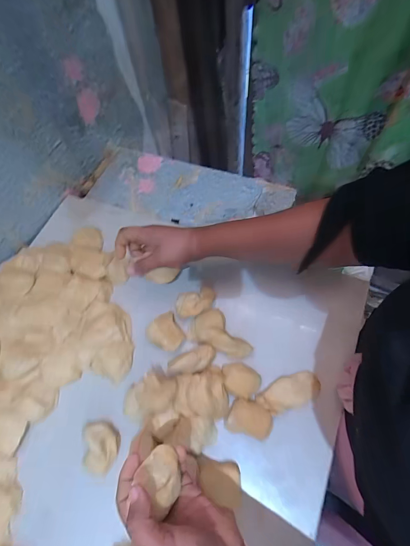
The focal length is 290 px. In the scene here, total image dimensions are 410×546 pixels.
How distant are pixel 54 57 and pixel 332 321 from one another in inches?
24.29

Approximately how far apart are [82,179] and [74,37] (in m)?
0.235

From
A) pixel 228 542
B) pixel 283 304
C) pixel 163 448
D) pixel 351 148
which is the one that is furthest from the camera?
pixel 351 148

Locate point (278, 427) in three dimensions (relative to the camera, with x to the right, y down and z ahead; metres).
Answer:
(0.103, 0.218, 0.383)

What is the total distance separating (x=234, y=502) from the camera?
0.327 m

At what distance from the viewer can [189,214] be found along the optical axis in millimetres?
570

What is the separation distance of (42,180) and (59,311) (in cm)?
25.7

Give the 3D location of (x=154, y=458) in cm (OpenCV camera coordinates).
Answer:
(-5.1, 19.1, 27.8)

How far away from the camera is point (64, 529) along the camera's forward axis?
1.190 feet

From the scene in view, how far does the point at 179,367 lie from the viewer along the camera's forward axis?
1.314 feet

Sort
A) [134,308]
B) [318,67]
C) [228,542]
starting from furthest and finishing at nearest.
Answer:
1. [318,67]
2. [134,308]
3. [228,542]

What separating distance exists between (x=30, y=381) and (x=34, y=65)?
0.486 m

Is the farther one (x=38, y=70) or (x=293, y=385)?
(x=38, y=70)

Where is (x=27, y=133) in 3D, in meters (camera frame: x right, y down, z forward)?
(-0.293, -0.227, 0.498)

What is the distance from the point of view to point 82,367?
16.95 inches

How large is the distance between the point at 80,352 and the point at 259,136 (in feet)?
2.766

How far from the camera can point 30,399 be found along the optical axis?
1.331ft

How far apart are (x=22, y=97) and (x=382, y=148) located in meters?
0.774

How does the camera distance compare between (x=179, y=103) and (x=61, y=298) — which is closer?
(x=61, y=298)

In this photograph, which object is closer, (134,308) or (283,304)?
(283,304)

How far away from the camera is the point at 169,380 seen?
0.379 m

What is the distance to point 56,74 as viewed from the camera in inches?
20.17

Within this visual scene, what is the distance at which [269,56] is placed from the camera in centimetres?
75.8
